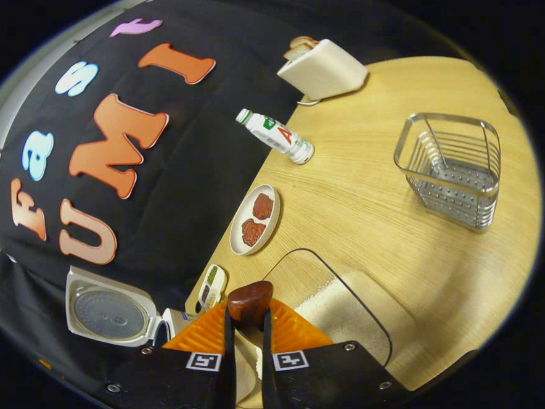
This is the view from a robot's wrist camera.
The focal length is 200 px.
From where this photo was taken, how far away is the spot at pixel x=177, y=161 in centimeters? 63.9 centimetres
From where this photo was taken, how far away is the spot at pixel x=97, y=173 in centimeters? 51.0 centimetres
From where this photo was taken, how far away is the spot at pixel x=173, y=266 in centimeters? 76.9 centimetres
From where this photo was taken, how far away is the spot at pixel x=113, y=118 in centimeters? 47.5 centimetres
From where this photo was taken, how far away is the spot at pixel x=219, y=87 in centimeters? 60.5 centimetres
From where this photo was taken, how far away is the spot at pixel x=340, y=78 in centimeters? 35.3 centimetres
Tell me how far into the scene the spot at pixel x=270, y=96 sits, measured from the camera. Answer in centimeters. 69.4 centimetres
